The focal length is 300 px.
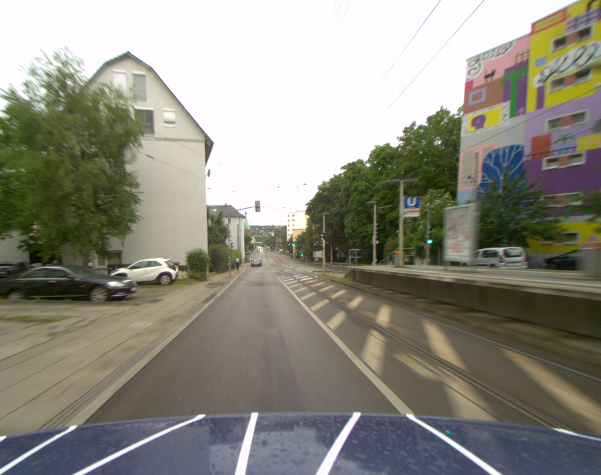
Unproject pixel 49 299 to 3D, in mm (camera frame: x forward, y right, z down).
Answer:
(9371, -8967, 2177)

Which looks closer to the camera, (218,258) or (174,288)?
(174,288)

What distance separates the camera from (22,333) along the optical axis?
5.59m

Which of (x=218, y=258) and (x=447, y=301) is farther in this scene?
(x=218, y=258)

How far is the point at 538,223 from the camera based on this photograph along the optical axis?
73.9ft

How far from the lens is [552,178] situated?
84.1ft

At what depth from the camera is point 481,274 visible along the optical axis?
684cm

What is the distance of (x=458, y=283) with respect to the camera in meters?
8.66

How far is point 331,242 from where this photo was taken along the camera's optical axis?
221ft

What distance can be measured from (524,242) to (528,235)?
3553 mm

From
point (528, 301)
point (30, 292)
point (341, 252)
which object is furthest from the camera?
point (341, 252)

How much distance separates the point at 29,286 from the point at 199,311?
636 centimetres

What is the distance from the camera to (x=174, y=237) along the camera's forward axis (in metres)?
23.2

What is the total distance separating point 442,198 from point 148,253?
25707mm

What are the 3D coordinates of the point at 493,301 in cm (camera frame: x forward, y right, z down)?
(748, 423, 147)

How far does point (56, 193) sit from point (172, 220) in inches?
369

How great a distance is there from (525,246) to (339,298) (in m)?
18.2

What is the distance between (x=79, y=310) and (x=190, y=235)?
1593cm

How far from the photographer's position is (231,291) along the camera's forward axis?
14.5 meters

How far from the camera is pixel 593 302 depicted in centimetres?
547

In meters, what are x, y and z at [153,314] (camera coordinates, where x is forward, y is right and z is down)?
(8.10, -4.33, 2.25)

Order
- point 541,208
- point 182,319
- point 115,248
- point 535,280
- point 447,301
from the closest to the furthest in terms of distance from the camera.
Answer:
point 535,280 → point 182,319 → point 447,301 → point 115,248 → point 541,208

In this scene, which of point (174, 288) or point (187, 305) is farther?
point (174, 288)
